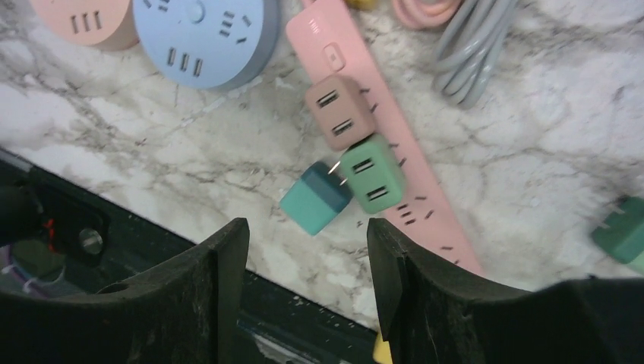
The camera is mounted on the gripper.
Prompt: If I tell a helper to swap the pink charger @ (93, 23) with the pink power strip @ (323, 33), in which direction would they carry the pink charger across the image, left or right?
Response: Right

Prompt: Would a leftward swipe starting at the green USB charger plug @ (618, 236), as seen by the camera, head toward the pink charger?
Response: Yes

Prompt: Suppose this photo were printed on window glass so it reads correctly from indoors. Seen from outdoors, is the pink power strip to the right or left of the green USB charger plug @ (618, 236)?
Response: Right

